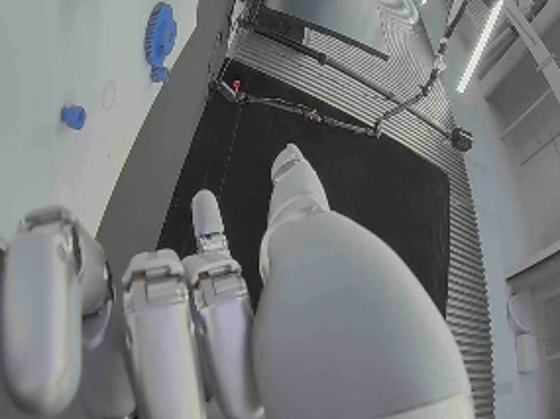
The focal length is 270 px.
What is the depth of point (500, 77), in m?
2.485
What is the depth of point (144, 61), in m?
0.258
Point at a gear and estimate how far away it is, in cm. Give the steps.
Location: (156, 36)
Edge pixels: (160, 2), (160, 81)
Apparent size = 81 - 2 = 79 px
Physical size: about 7.7 cm
Depth = focal length * physical size / apparent size = 270 * 7.7 / 79 = 26.3 cm
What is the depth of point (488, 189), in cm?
193.7
